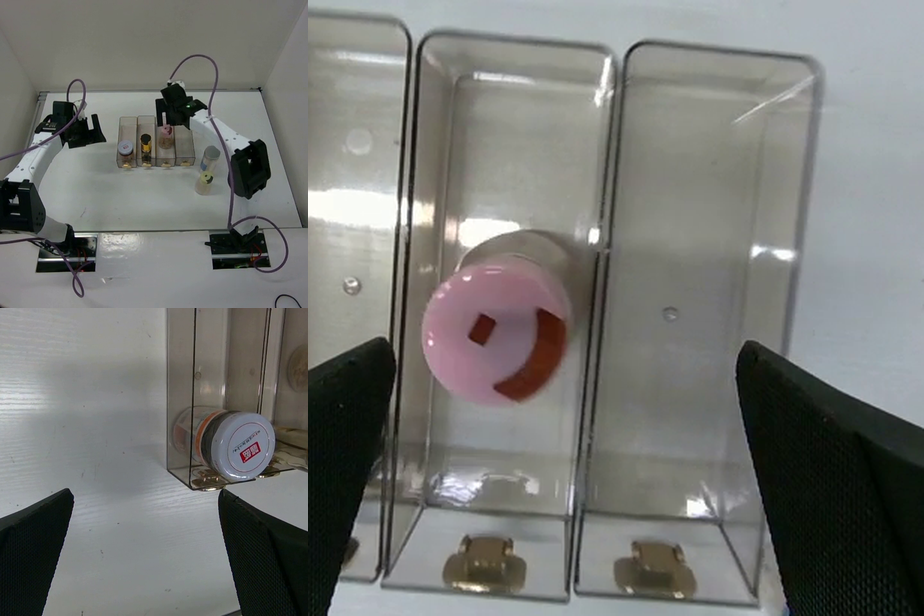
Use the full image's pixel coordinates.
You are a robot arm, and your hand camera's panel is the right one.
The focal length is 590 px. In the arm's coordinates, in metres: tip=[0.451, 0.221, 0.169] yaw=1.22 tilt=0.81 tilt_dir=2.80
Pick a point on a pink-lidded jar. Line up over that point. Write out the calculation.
Pink-lidded jar: at (496, 330)
Where the gripper would land: (569, 329)
Gap right in the picture ≈ -0.024 m
Gap up in the picture ≈ 0.001 m
Picture right, in the arm's axes = (cos(yaw), sin(yaw)) = (cos(1.22), sin(1.22)) = (0.344, 0.939)
Picture up, in the arm's axes = (-sin(yaw), cos(yaw)) = (-0.939, 0.344)
Move = gap right · picture right + gap up · picture up = -0.024 · (0.344, 0.939) + 0.001 · (-0.939, 0.344) = (-0.009, -0.022) m
New position = tip + move = (0.451, 0.221) + (-0.009, -0.022) = (0.442, 0.199) m
Length of the move = √((-0.009)² + (-0.022)²) = 0.024 m
Already lined up (within 0.02 m)? 0.024 ≥ 0.02, so no
